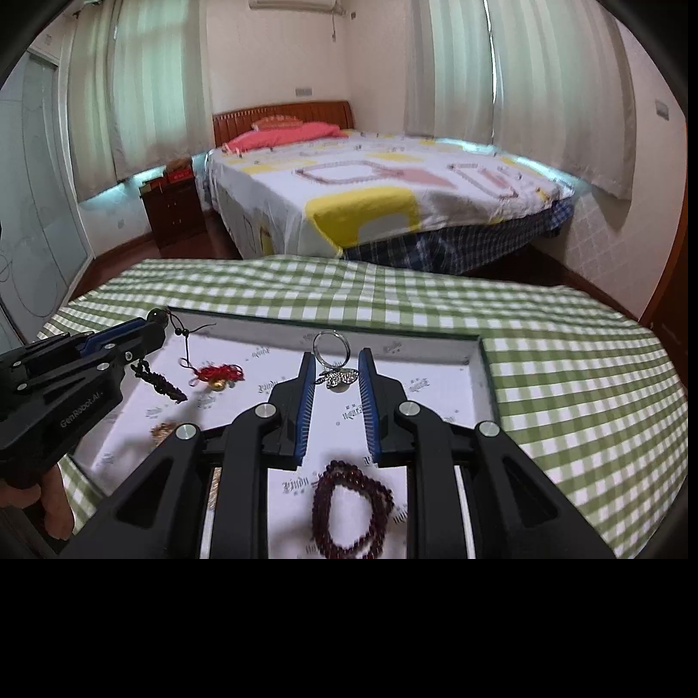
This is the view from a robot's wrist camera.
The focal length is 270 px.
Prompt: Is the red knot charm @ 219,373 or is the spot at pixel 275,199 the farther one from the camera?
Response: The spot at pixel 275,199

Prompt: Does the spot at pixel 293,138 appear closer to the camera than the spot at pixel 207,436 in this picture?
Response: Nope

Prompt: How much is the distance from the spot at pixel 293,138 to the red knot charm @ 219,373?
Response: 1906 mm

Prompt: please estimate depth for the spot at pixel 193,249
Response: 1654 mm

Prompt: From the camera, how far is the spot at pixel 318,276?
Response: 363 mm

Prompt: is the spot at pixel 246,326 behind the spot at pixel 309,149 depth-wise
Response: Nope

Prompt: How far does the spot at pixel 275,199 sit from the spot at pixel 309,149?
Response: 937 mm

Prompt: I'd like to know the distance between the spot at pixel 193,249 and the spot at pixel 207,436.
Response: 1891 mm

